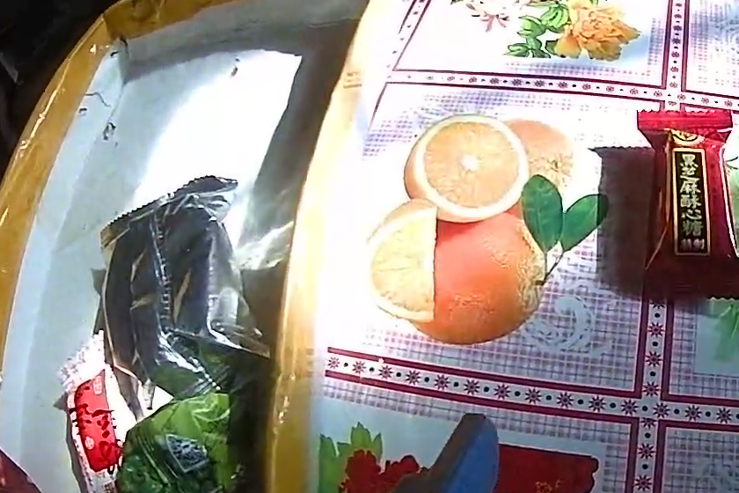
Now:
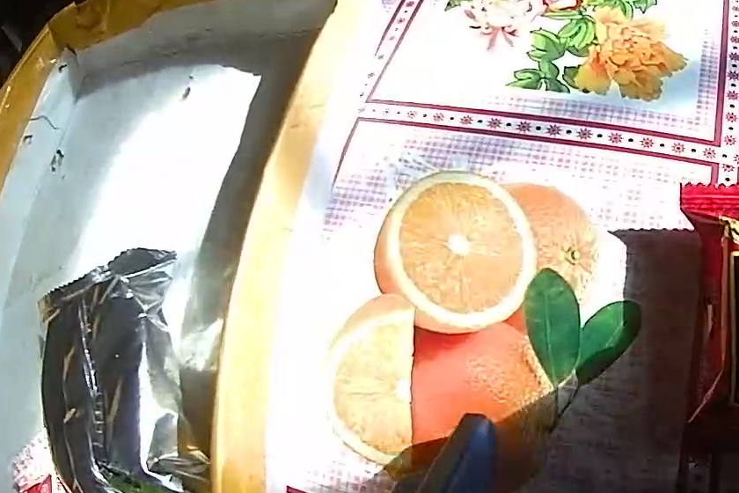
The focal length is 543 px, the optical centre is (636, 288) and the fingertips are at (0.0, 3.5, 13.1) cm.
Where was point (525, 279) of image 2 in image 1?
[520, 182]
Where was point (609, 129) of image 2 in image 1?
[581, 81]
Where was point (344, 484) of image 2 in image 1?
[377, 338]
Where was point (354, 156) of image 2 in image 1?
[385, 108]
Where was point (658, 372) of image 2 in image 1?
[623, 240]
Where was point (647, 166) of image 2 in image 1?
[610, 104]
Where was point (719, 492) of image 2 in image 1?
[674, 325]
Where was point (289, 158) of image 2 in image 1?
[344, 98]
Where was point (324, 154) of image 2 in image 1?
[363, 106]
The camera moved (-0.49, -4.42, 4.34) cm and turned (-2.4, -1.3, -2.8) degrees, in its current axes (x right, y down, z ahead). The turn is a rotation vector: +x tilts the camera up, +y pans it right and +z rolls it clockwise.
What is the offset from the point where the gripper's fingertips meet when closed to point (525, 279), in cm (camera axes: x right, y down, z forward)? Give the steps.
In image 1: (520, 182)
Lens distortion: small
Without the rotation = (520, 182) rotated by (2.4, 1.3, 2.8) degrees = (538, 153)
Shift in y = 153 - 279 = -126 px
Pixels from centre = 153 - 288 = -135 px
Depth = (focal length * move down - pixels from centre * move ahead) / shift = (543 * (-4.42) - (-135) * 4.34) / (-126) = (-2400.06 - (-585.9)) / (-126) = -1814.16 / (-126) = 14.4 cm
Right of the camera = (x - centre x) * depth / focal length = (525 - 636) * 14.4 / 543 = -2.9 cm
Down from the camera = (y - centre y) * depth / focal length = (279 - 288) * 14.4 / 543 = -0.2 cm
Offset = (right, down, depth) - fingertips = (-2.9, -0.2, 14.4) - (0.0, 3.5, 13.1) = (-2.9, -3.7, 1.3) cm
Between the fingers? no
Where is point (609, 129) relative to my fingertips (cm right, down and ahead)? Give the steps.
In image 1: (581, 81)
Lens distortion: too large to triangulate
Depth by eye ~ 15.9 cm
Right of the camera = (x - centre x) * depth / focal length = (609 - 636) * 15.9 / 543 = -0.8 cm
Down from the camera = (y - centre y) * depth / focal length = (129 - 288) * 15.9 / 543 = -4.7 cm
Offset = (right, down, depth) - fingertips = (-0.8, -4.7, 15.9) - (0.0, 3.5, 13.1) = (-0.8, -8.2, 2.8) cm
Between the fingers? no
